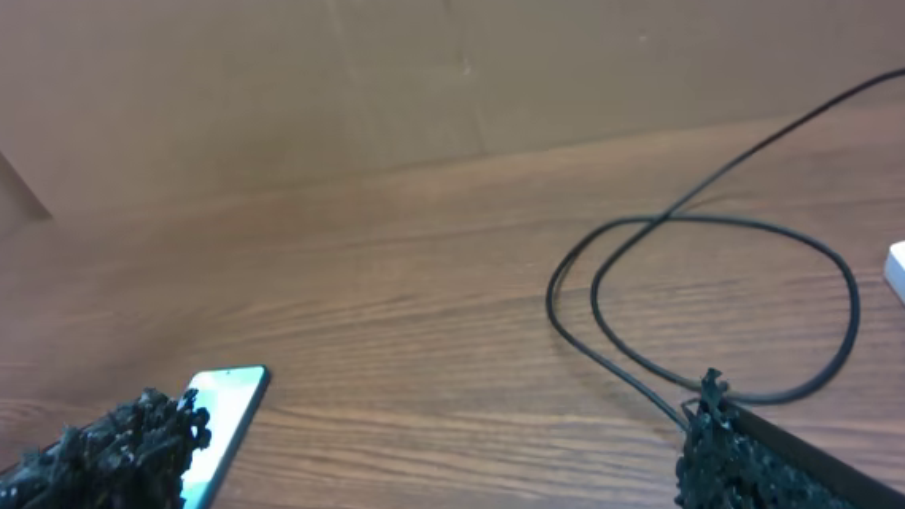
the phone horizontal side vs hand:
Left
the phone along-axis offset from fingertips:
26cm
